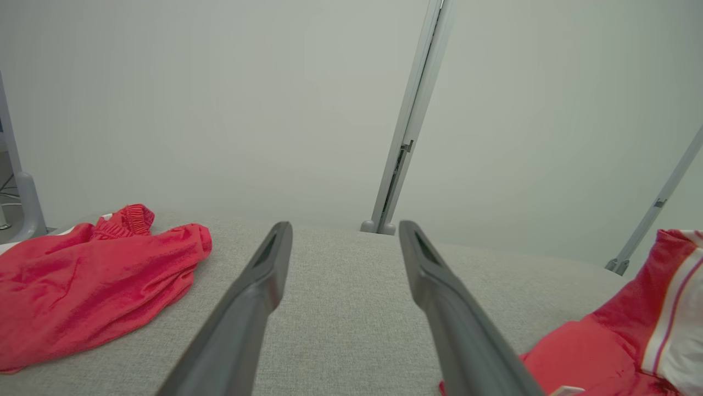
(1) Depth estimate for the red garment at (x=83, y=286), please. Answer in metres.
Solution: 0.210 metres
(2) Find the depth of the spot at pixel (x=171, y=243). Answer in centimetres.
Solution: 26.8 centimetres
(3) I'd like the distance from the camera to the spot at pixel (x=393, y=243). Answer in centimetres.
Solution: 46.3 centimetres
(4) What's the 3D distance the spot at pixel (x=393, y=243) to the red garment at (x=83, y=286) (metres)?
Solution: 0.385 metres
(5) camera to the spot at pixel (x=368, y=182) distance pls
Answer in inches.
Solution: 31.2 inches
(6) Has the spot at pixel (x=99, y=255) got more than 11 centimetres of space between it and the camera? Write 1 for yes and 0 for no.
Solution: 1
